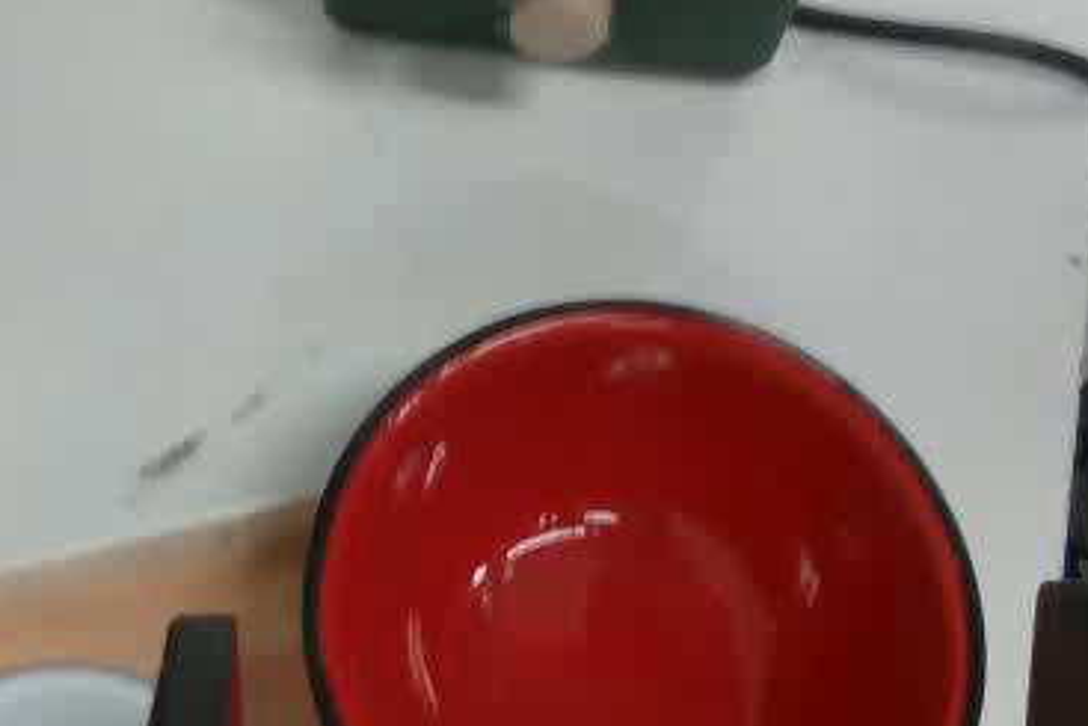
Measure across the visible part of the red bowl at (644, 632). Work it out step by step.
True size ≈ 15.5 cm
Edges: (306, 631), (975, 602)
Size in pixels = √((975 − 306)² + (631 − 602)²) = 670 px
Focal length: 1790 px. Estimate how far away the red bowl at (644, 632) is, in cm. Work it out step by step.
Distance = focal length × true size ÷ size in pixels = 1790 × 15.5 ÷ 670 = 41.4 cm
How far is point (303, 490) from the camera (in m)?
0.49
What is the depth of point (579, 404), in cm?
45.3
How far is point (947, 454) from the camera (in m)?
0.50
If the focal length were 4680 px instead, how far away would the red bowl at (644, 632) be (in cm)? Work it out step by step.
Distance = focal length × true size ÷ size in pixels = 4680 × 15.5 ÷ 670 = 108.3 cm
